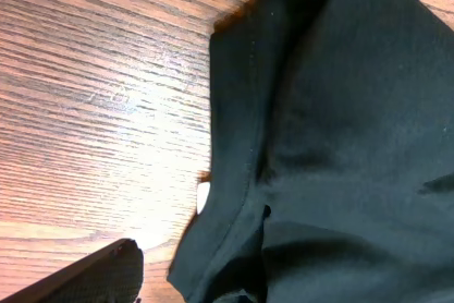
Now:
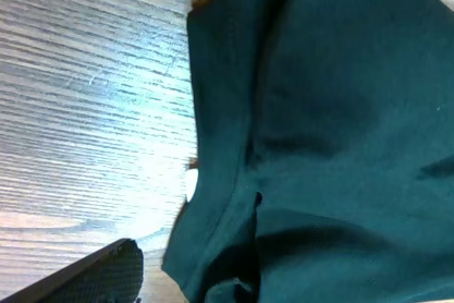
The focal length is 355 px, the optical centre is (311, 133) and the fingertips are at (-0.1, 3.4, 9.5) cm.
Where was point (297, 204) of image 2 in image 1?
[304, 217]
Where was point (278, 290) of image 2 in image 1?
[283, 301]
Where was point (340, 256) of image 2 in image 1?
[344, 268]
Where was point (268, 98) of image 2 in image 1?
[285, 117]
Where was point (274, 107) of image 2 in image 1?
[291, 125]
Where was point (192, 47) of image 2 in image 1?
[213, 66]
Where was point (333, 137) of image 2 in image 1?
[344, 155]
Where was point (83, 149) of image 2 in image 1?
[99, 162]
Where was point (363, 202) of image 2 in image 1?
[367, 215]
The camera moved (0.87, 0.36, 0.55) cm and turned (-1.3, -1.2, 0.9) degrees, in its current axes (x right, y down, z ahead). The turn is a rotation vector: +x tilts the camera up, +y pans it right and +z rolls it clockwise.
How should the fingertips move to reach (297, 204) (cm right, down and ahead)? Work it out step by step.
Match in image 1: (304, 217)
Lens distortion: small
Corrected for the turn = (304, 217) rotated by (1.3, 1.2, -0.9) degrees = (313, 209)
Parallax in x = 313 - 297 = 16 px
Pixels from centre = 313 - 311 = 2 px
Depth = (focal length * move right - pixels from centre * move ahead) / parallax = (355 * 0.87 - 2 * 0.55) / 16 = (308.85 - 1.1) / 16 = 307.75 / 16 = 19.2 cm
Right of the camera = (x - centre x) * depth / focal length = (297 - 311) * 19.2 / 355 = -0.8 cm
Down from the camera = (y - centre y) * depth / focal length = (204 - 133) * 19.2 / 355 = 3.8 cm
From the fingertips = (right, down, depth) - fingertips = (-0.8, 3.8, 19.2) - (-0.1, 3.4, 9.5) = (-0.7, 0.4, 9.7) cm
Would closing now pinch that exact spot? no
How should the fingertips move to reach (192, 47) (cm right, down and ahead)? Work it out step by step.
Match in image 1: (213, 66)
Lens distortion: small
Corrected for the turn = (213, 66) rotated by (1.3, 1.2, -0.9) degrees = (219, 60)
Parallax in x = 219 - 192 = 27 px
Pixels from centre = 219 - 311 = -92 px
Depth = (focal length * move right - pixels from centre * move ahead) / parallax = (355 * 0.87 - (-92) * 0.55) / 27 = (308.85 - (-50.6)) / 27 = 359.45 / 27 = 13.3 cm
Right of the camera = (x - centre x) * depth / focal length = (192 - 311) * 13.3 / 355 = -4.5 cm
Down from the camera = (y - centre y) * depth / focal length = (47 - 133) * 13.3 / 355 = -3.2 cm
From the fingertips = (right, down, depth) - fingertips = (-4.5, -3.2, 13.3) - (-0.1, 3.4, 9.5) = (-4.4, -6.6, 3.8) cm
Would closing now pinch that exact spot? no
